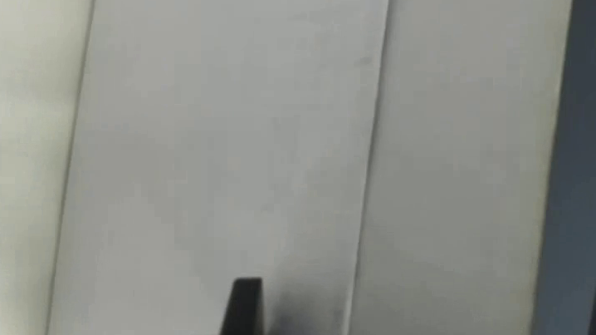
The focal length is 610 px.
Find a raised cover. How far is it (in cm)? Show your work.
Pixel: (456, 156)
Endpoints: (370, 169), (546, 191)
Size in pixels = √((546 − 370)² + (191 − 169)²) = 177 px
True size ≈ 4.0 cm
Depth = focal length × true size / size in pixels = 610 × 4.0 / 177 = 13.8 cm
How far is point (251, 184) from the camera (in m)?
0.17
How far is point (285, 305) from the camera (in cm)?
15.9
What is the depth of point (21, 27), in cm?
21.0
